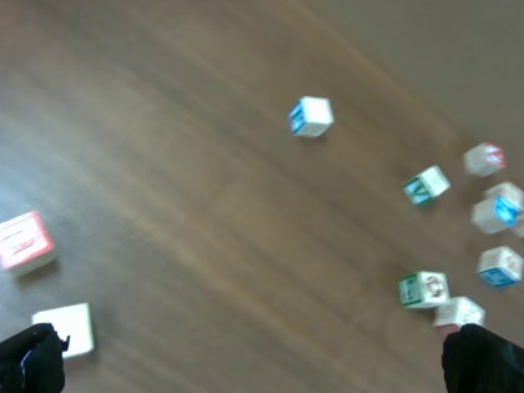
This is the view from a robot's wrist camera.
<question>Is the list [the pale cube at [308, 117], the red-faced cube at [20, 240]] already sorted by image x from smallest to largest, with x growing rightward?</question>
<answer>no</answer>
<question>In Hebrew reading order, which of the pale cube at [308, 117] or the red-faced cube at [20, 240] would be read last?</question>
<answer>the red-faced cube</answer>
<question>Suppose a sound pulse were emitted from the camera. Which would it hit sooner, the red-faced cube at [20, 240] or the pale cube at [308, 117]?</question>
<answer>the red-faced cube</answer>
